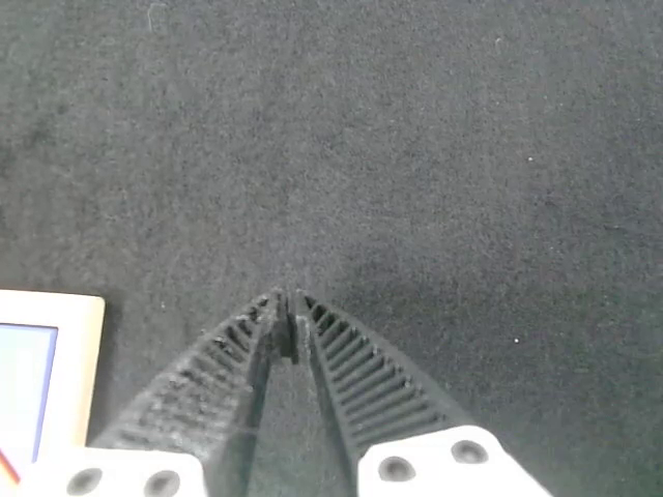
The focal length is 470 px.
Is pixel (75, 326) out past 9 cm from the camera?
Yes
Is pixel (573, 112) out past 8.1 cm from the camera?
Yes
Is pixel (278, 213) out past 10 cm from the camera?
Yes
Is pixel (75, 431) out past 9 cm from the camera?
Yes
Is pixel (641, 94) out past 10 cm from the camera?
Yes
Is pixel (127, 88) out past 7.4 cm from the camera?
Yes
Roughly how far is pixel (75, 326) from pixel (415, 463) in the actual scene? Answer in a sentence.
Pixel (75, 326) and pixel (415, 463) sit about 12.4 cm from each other.
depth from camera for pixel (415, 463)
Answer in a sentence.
The depth of pixel (415, 463) is 7.6 cm.
